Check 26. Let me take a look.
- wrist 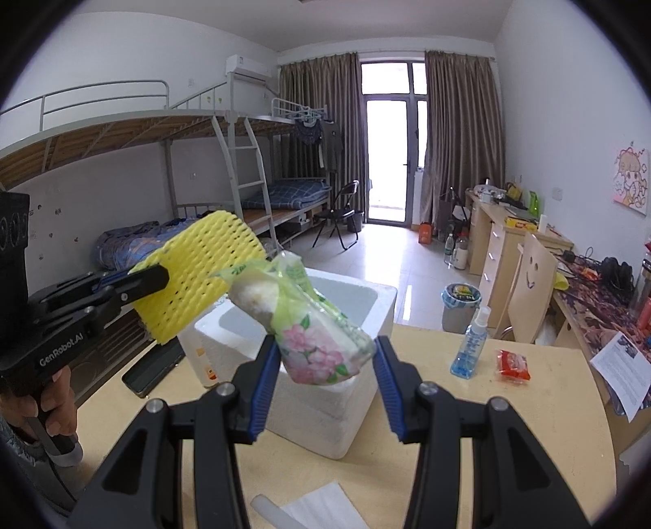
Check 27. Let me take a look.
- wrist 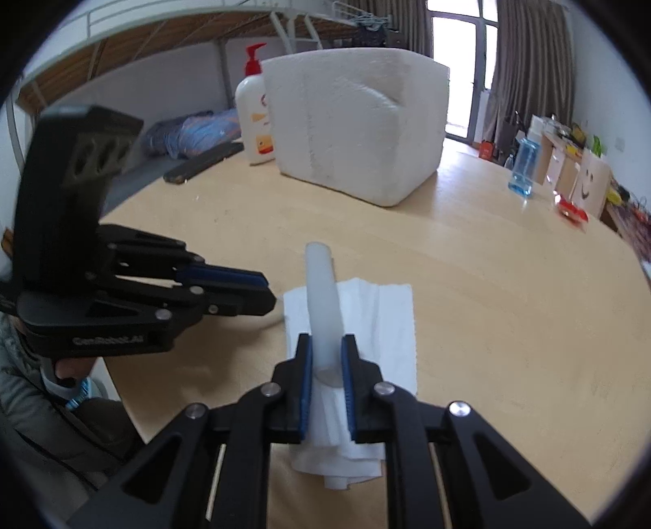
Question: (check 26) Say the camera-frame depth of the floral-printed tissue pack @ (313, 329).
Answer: 0.11 metres.

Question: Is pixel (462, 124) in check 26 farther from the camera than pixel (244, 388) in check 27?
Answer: Yes.

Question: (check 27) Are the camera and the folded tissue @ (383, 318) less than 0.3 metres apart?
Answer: Yes.

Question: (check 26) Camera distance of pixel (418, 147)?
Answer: 3.05 metres.

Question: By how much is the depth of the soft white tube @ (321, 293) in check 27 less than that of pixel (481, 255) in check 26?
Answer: 1.95 metres.

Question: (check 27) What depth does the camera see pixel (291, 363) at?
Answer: 0.09 metres.

